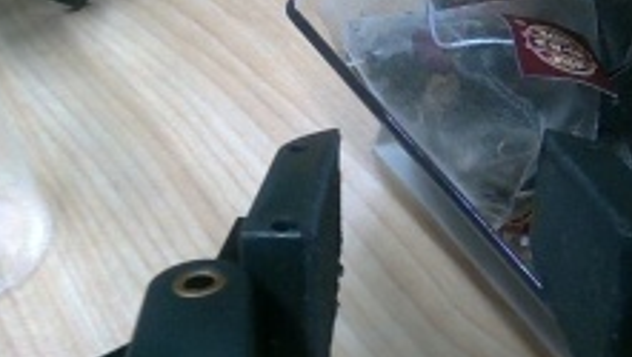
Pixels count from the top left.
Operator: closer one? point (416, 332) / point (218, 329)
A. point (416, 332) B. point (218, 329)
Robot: B. point (218, 329)
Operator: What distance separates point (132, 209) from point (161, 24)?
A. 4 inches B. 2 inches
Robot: A. 4 inches
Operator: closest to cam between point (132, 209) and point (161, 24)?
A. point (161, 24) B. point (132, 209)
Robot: B. point (132, 209)
